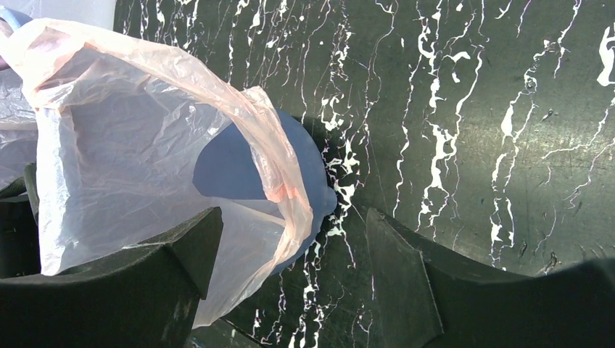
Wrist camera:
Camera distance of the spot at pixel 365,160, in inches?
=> 14.1 in
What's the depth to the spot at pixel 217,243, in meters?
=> 0.144 m
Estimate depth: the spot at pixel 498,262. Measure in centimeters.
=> 28.6 cm
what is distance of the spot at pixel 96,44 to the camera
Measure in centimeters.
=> 14.0 cm
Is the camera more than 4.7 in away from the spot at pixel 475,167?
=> Yes
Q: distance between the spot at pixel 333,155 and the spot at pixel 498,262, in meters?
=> 0.200 m
